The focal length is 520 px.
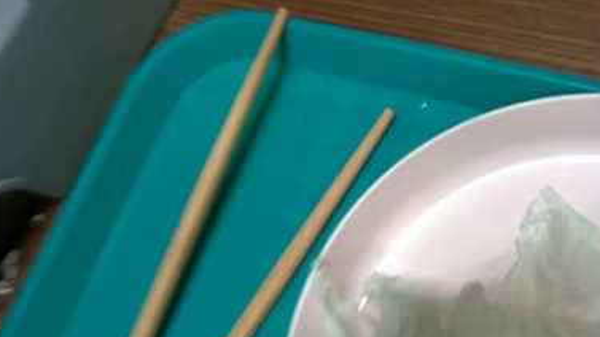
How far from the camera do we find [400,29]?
0.728 ft

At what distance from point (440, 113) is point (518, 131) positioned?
39mm

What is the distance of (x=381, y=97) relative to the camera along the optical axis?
8.17 inches

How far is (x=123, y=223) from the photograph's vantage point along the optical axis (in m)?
0.23

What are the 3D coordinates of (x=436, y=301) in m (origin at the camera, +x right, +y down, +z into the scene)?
(0.045, 0.044, 0.164)

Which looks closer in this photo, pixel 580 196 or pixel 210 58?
pixel 580 196

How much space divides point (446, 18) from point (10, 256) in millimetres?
218

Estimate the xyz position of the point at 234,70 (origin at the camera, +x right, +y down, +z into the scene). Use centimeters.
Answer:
(-2.7, -4.3, 23.8)

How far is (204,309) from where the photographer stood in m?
0.20

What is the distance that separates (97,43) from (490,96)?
0.17m

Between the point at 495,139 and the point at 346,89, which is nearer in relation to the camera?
the point at 495,139

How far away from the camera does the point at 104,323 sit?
0.713 ft

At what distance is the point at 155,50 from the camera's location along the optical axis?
0.24m

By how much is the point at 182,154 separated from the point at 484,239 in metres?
0.13

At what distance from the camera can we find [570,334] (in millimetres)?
141

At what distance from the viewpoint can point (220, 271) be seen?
20.7 centimetres

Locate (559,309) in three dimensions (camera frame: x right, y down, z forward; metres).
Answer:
(0.078, 0.043, 0.144)

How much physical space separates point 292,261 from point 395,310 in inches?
1.78

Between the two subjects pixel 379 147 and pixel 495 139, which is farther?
pixel 379 147

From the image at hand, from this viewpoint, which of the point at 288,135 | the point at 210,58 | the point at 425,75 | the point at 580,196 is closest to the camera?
the point at 580,196

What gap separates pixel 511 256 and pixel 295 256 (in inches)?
3.08

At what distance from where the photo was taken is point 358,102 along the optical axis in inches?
8.30

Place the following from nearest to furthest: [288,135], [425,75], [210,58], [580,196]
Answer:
[580,196] < [425,75] < [288,135] < [210,58]
